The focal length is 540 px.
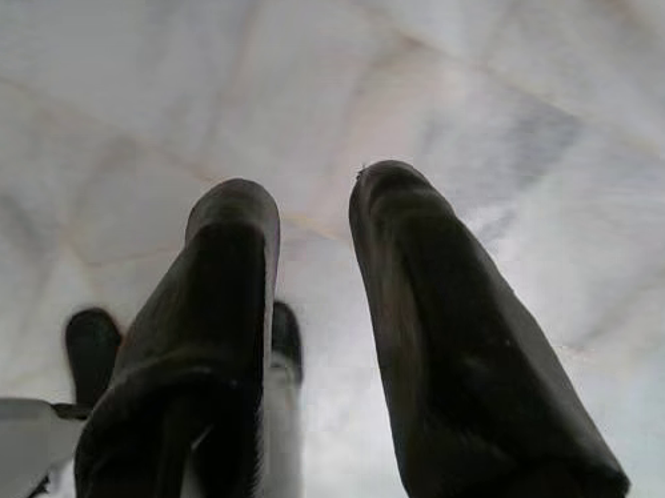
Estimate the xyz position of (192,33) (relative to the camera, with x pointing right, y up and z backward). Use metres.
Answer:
(-0.162, 0.248, -0.599)

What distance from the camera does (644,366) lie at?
64.7cm

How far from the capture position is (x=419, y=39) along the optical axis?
61.0 centimetres

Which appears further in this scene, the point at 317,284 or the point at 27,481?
the point at 317,284

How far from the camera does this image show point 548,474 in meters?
0.076

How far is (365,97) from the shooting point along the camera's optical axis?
0.611 meters

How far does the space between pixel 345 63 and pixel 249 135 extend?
13.8cm

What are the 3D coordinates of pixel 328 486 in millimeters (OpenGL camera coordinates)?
(-6, -281, -639)

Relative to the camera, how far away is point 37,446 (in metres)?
0.371

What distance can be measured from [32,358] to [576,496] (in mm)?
671

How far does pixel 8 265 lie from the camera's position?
1.982ft

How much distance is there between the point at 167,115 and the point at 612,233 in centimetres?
53.3

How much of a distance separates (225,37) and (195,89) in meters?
0.069

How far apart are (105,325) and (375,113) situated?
392mm

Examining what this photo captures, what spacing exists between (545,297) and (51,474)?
53.0cm

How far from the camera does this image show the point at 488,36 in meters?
0.614

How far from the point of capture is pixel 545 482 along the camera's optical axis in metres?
0.075

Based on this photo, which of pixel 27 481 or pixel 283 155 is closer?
pixel 27 481

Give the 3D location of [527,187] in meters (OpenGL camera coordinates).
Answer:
(0.223, 0.072, -0.626)

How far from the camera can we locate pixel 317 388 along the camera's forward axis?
24.77 inches

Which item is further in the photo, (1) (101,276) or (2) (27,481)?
(1) (101,276)
